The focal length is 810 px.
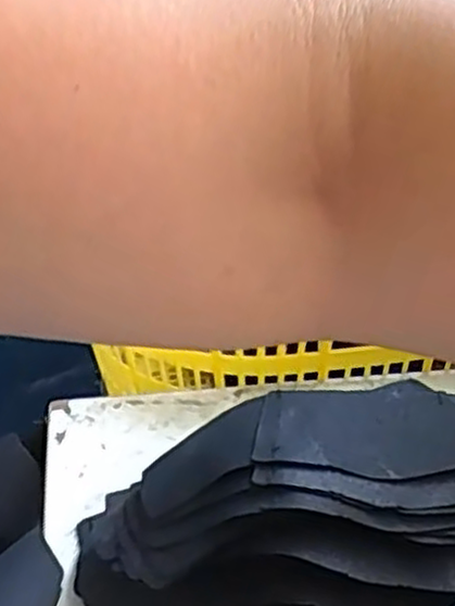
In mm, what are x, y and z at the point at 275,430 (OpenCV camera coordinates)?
(30, 81, 505)

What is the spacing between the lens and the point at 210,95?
0.495 feet

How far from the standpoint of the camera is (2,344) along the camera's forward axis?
1401mm

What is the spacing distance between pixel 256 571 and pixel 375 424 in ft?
0.39

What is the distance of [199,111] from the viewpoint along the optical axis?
0.495 feet

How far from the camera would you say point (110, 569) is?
20.65 inches

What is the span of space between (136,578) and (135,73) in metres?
0.42

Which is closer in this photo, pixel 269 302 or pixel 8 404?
pixel 269 302

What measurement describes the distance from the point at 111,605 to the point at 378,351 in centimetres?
34.2

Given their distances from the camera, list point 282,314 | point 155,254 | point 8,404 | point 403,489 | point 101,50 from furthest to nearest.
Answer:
1. point 8,404
2. point 403,489
3. point 282,314
4. point 155,254
5. point 101,50

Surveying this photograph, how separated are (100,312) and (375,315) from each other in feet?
0.20

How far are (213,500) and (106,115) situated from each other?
0.38 m

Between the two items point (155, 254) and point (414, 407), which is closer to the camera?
point (155, 254)

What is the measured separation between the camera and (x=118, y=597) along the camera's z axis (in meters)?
0.52

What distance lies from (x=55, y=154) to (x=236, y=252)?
0.04 metres

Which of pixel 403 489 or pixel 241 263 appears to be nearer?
pixel 241 263

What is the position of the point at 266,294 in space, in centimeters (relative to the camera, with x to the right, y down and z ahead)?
(0.9, -0.2, 17.8)

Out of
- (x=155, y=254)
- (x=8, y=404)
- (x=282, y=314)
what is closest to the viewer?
(x=155, y=254)

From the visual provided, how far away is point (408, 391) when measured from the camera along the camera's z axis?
0.55 metres

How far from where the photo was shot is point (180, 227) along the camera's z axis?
0.16 meters

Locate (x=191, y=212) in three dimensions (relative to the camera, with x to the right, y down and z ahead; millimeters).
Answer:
(-7, -18, 160)

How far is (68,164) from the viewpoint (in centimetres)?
14.6

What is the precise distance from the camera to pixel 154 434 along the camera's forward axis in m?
0.71
